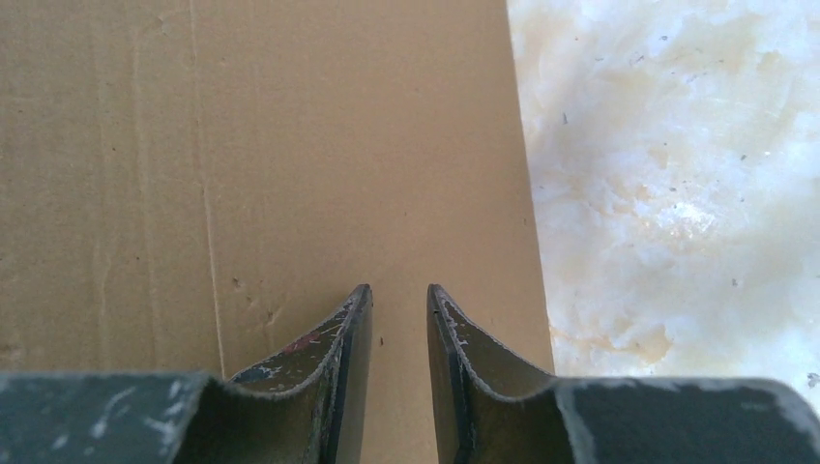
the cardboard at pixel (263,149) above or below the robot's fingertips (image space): Above.
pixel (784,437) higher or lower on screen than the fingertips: Lower.
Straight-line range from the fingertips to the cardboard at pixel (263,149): 6.6 cm.
